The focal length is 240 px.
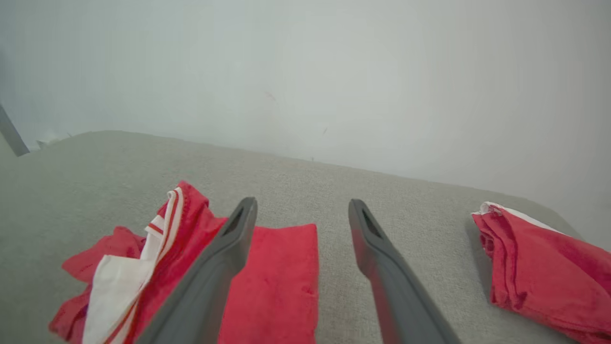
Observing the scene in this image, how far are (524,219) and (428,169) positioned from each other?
0.34 metres

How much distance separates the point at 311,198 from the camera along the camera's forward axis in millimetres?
346

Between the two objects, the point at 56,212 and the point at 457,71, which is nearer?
the point at 56,212

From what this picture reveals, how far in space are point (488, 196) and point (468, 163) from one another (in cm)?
21.1

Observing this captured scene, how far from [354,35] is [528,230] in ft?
1.51

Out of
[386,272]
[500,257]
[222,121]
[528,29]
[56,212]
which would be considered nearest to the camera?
[386,272]

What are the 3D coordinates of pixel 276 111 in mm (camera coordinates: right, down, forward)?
(-77, -164, 639)

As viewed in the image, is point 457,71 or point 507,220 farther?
point 457,71

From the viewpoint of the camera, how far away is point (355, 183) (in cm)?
39.6

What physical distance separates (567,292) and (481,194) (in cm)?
22.6

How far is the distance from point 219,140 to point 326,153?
13.23 inches

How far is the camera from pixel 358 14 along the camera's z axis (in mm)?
485

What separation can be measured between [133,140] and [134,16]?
0.36 meters

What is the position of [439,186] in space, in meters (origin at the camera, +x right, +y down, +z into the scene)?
(0.239, 0.025, 0.420)

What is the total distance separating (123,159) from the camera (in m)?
0.44

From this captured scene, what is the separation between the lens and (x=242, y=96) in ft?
2.10

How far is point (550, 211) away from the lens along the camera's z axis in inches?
15.19

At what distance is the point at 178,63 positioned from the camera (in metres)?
0.64

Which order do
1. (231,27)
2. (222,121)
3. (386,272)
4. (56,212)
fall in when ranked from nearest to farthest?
(386,272) → (56,212) → (231,27) → (222,121)

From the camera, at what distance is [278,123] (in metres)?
0.66

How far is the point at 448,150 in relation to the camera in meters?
0.58

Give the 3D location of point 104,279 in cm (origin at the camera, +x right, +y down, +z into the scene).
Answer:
(-15.1, 8.1, 17.2)

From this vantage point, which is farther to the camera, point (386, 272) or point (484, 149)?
point (484, 149)
